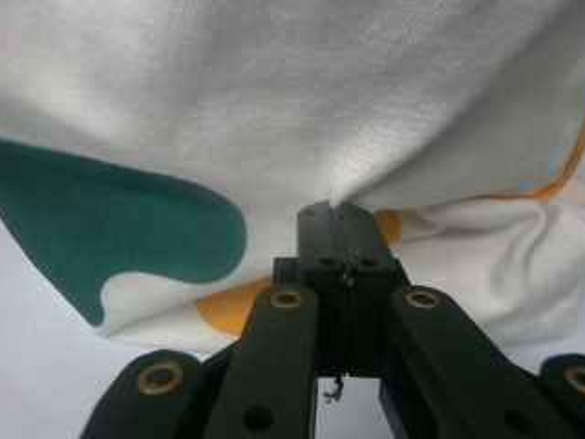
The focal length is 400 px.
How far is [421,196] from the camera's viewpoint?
5.35 inches

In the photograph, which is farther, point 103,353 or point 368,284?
point 103,353

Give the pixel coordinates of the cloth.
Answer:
(317, 101)

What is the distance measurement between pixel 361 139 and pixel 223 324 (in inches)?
4.26

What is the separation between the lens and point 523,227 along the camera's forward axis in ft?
0.536

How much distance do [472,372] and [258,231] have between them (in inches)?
3.50

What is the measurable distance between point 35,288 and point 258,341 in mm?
204

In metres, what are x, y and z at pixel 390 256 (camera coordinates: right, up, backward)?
(0.020, -0.008, -0.082)

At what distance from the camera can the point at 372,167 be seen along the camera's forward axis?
0.102m

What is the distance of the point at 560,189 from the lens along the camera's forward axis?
0.167 m

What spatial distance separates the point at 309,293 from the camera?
0.245ft

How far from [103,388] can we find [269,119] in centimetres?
13.8

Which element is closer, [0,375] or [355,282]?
[355,282]

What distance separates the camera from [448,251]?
0.174 meters

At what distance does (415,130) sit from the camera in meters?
0.094

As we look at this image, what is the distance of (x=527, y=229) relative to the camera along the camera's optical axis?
0.532ft

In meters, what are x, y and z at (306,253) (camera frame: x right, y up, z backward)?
(0.003, -0.007, -0.085)

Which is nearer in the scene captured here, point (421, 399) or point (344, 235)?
point (421, 399)
